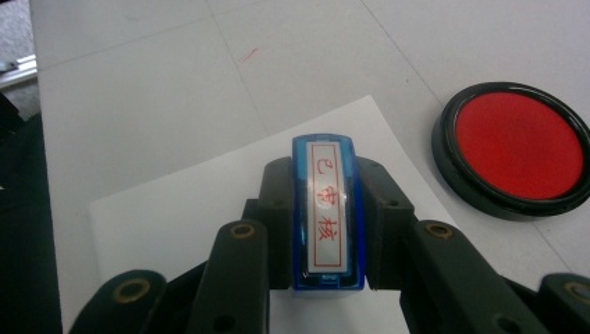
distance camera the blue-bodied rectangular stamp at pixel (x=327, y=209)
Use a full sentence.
Seen from the camera, the blue-bodied rectangular stamp at pixel (x=327, y=209) lies at a depth of 86 mm.
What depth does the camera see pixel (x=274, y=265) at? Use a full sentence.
The z-distance from the camera to pixel (x=274, y=265) is 77 mm.
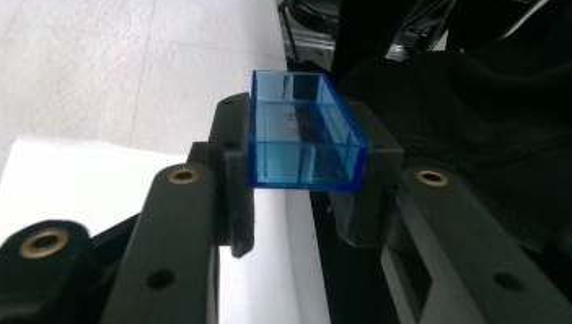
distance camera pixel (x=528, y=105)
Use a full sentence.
Seen from the camera, pixel (x=528, y=105) lies at a depth of 266 mm.
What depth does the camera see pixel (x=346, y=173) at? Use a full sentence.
The z-distance from the camera to pixel (x=346, y=173) is 88 mm.
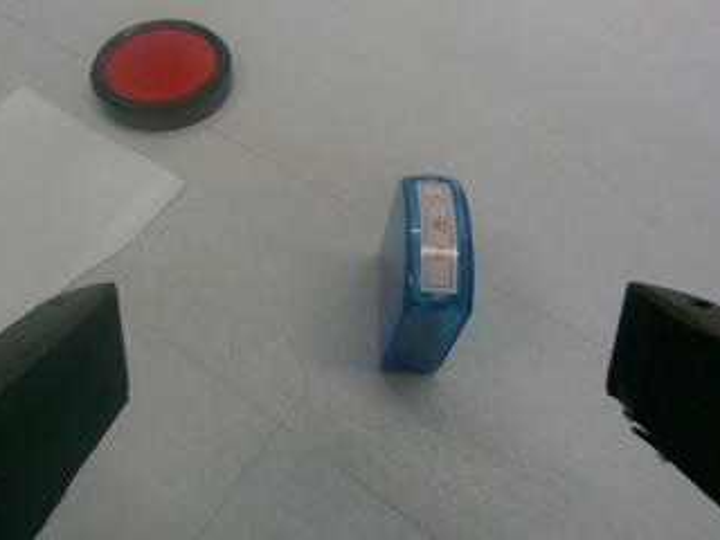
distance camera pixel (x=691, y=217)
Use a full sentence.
Seen from the camera, pixel (x=691, y=217) lies at a depth of 226 mm.
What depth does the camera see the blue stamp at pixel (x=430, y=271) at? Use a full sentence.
The z-distance from the camera to the blue stamp at pixel (x=430, y=271) is 138 mm.
